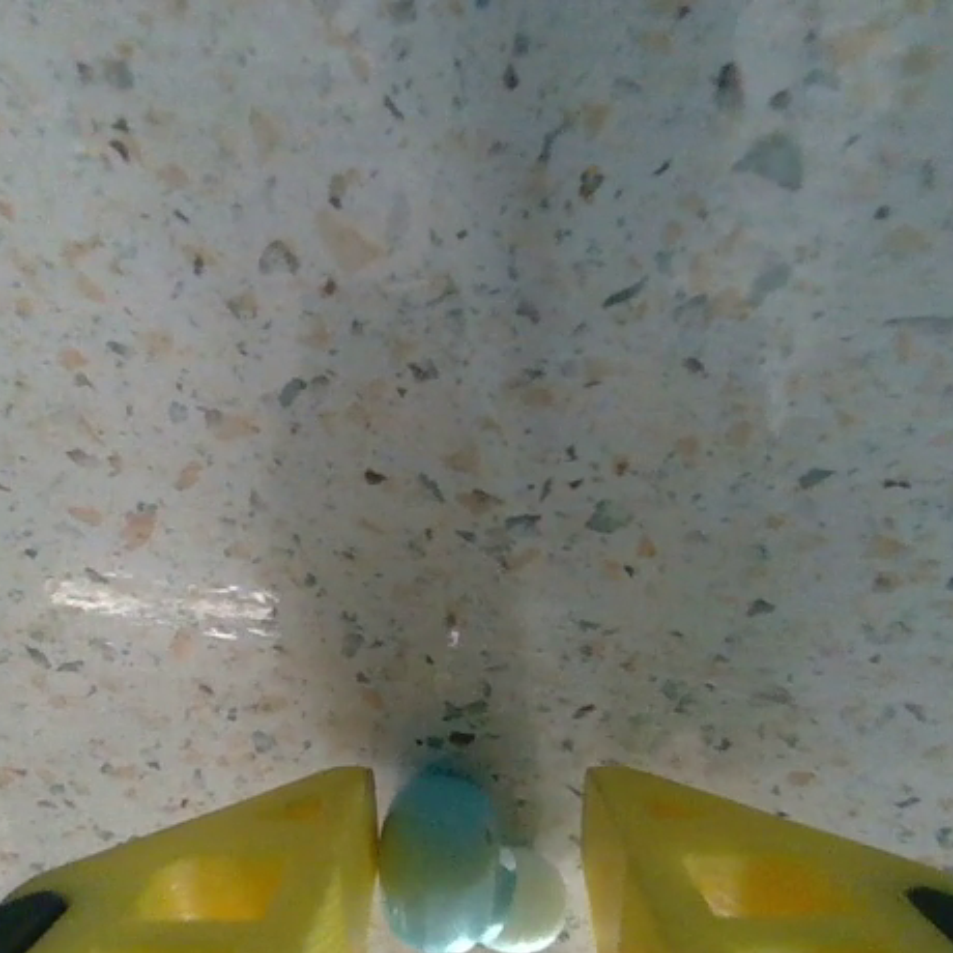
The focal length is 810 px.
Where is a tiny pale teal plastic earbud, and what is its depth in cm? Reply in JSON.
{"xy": [460, 891], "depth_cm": 8.7}
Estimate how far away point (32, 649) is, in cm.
9.5
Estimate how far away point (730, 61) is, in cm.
6.3
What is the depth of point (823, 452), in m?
0.077
